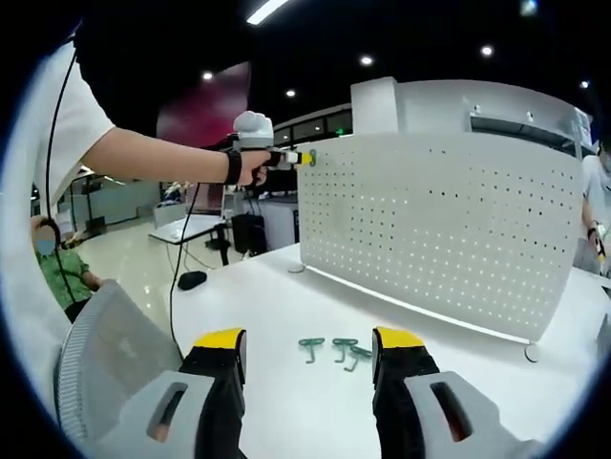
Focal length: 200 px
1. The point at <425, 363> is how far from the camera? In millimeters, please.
62 millimeters from the camera.
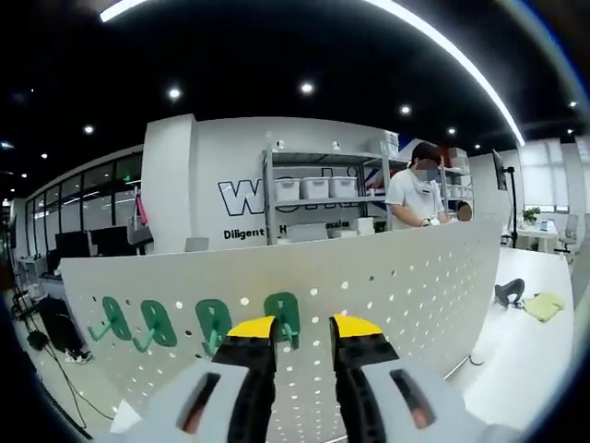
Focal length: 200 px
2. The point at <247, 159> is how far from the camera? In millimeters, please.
2437 millimeters from the camera.
